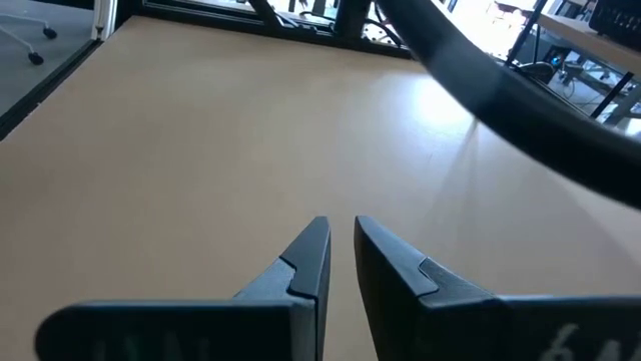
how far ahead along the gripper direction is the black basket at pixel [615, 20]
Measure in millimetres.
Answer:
It's 277 millimetres.
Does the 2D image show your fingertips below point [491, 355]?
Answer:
No.
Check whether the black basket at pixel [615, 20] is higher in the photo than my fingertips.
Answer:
Yes.
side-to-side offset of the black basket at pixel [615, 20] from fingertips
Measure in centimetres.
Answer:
It's 29.5 centimetres right.
